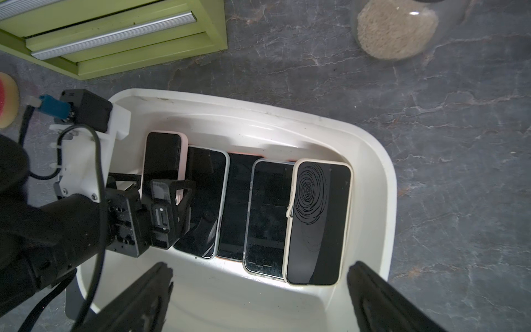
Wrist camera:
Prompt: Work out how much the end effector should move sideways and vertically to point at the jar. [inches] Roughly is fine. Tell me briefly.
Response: About 6 inches right and 5 inches up.

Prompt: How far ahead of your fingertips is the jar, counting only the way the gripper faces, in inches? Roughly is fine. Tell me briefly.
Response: 8 inches.

